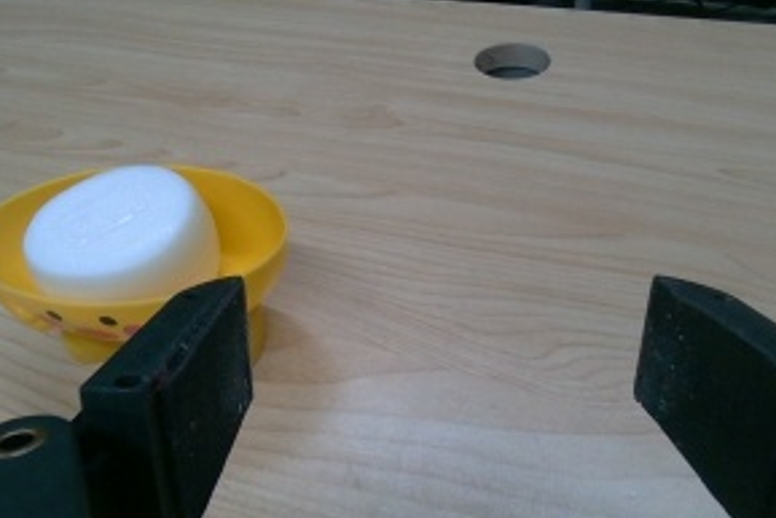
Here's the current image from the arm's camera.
Operator: The yellow bowl located at [95, 326] won't move. To reach it, does the white egg located at [122, 237] go up or down in the image?
Robot: Down.
Operator: Is the white egg located at [122, 237] narrow enough to fit between fingers with a 2 inches opening? (yes/no)
Robot: No.
Operator: Which horizontal direction must the yellow bowl located at [95, 326] itself travel to be centred in the picture?
Robot: Right.
